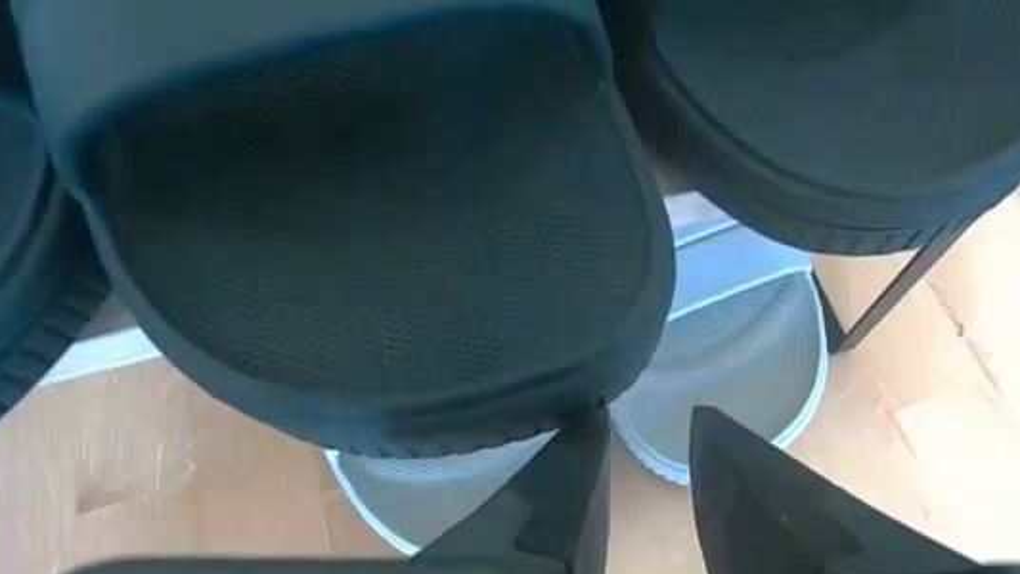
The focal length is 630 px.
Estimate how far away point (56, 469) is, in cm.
25.1
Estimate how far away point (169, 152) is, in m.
0.09
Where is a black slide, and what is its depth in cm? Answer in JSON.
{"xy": [354, 165], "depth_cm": 8.8}
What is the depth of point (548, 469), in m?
0.08
